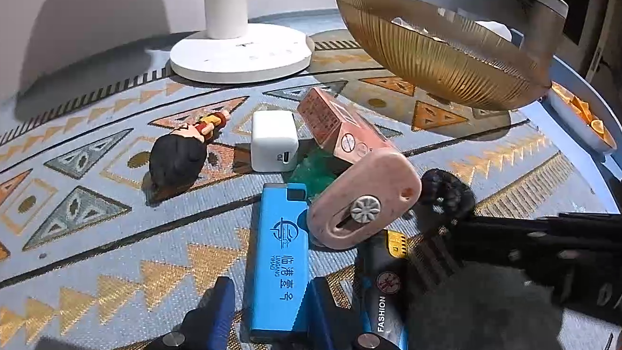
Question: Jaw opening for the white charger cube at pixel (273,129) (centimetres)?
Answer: Approx. 2.6 centimetres

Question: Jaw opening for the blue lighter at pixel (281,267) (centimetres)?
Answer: Approx. 2.3 centimetres

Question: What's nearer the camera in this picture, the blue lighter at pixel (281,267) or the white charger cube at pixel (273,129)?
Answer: The blue lighter

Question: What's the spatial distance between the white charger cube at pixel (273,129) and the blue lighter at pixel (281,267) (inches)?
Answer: Approx. 3.1 inches

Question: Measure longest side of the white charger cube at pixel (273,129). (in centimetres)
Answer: Approx. 3.7 centimetres

